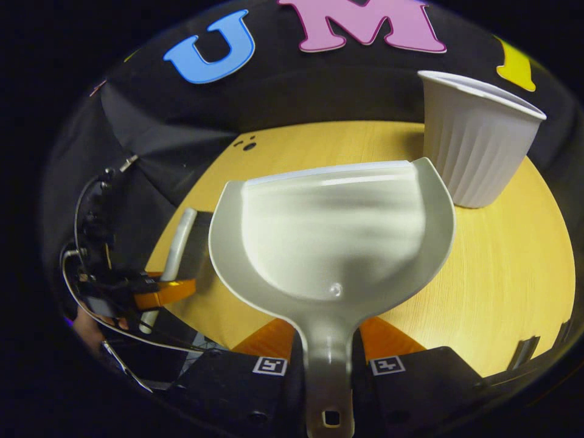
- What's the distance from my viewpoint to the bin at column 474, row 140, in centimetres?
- 12.2 cm.
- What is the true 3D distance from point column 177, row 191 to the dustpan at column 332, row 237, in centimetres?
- 98.2 cm.
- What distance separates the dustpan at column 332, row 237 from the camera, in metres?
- 0.155 m.
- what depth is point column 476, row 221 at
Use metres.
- 0.196 m.
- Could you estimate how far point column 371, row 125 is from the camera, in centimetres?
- 45.4 cm.
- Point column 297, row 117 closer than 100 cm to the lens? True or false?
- True.
